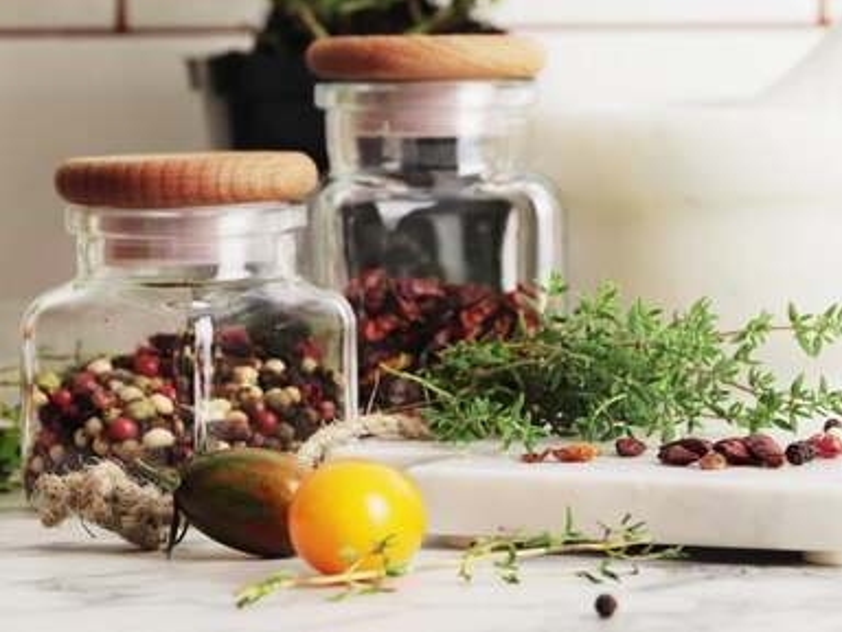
real length of the wooden screw-top lid located at (185, 178)?
(a) 31.3 cm (b) 11.1 cm (c) 18.6 cm (d) 6.6 cm

(d)

For this image, determine the depth of the fresh thyme sprig located at (626, 374).
(a) 46.3 cm (b) 87.1 cm

(b)

The glass spice jar with wooden lid located at (430, 196) length?
(a) 33.6 cm (b) 18.8 cm (c) 5.8 cm (d) 10.5 cm

(d)

Measure the straight-line distance from the black plant pot located at (262, 104) to the tall glass jar located at (180, 317).
(a) 9.6 cm (b) 18.2 cm

(b)

need width of the glass spice jar with wooden lid located at (430, 196)
(a) 6.9 cm (b) 12.8 cm

(a)

Could you tell me the width of the tall glass jar located at (180, 317)?
(a) 17.8 cm (b) 9.3 cm (c) 34.3 cm

(b)

